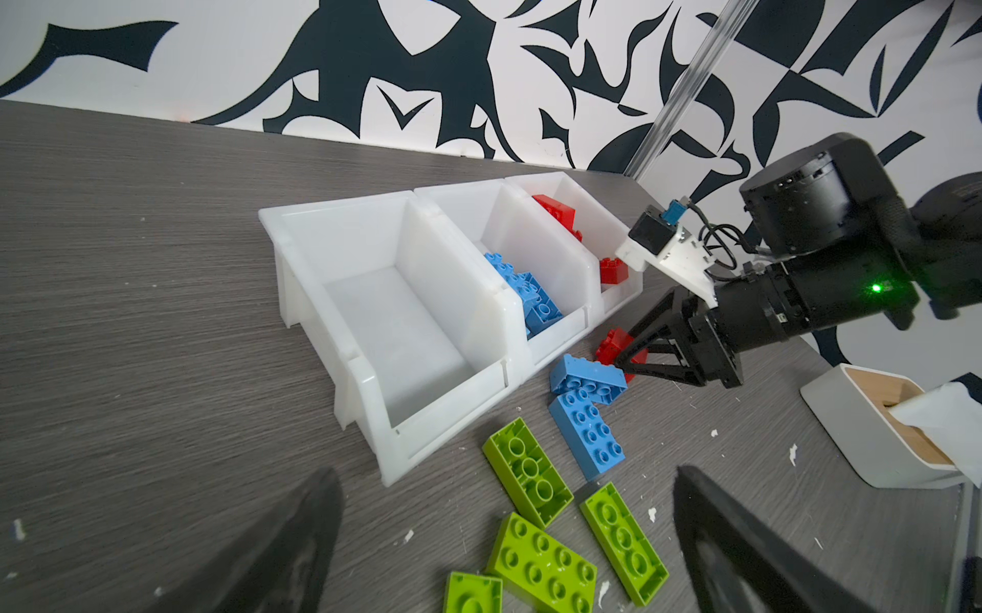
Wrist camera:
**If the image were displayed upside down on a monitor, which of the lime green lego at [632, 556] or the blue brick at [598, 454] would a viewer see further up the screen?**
the lime green lego

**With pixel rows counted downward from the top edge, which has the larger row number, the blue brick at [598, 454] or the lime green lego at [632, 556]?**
the lime green lego

